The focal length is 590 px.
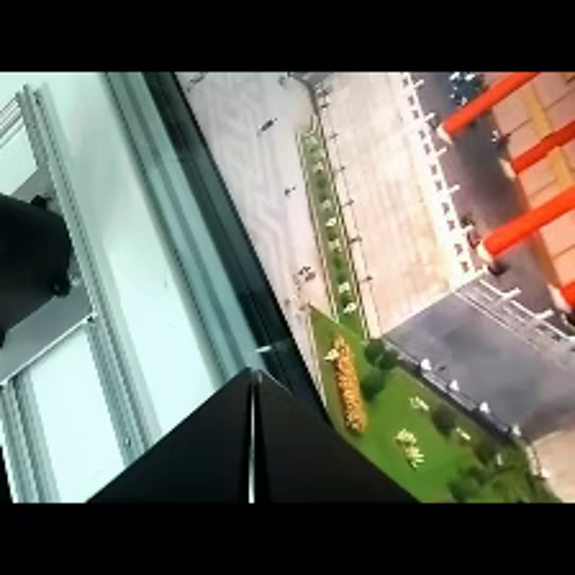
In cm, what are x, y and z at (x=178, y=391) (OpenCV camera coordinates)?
(-6.1, 6.2, 50.7)

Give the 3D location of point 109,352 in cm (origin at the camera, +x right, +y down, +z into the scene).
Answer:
(-13.0, 3.1, 54.5)

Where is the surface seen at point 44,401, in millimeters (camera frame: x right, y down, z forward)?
(-206, 83, 592)

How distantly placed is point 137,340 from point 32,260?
0.423 feet

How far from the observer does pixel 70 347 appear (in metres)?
0.583

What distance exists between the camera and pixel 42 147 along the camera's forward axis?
66.9 cm

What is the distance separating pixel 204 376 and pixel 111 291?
5.58 inches

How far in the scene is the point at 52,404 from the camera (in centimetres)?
58.5

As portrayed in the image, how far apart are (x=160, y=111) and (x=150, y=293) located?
18.6cm

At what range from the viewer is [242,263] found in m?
0.496

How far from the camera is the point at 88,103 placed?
64.4cm

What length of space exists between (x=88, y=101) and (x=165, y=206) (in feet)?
0.621

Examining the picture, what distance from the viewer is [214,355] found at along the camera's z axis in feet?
1.624

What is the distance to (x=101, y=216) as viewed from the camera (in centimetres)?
60.0

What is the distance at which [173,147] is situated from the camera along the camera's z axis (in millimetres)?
562

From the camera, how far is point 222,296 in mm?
499

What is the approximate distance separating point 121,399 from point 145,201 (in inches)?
7.53

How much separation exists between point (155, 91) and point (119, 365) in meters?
0.278
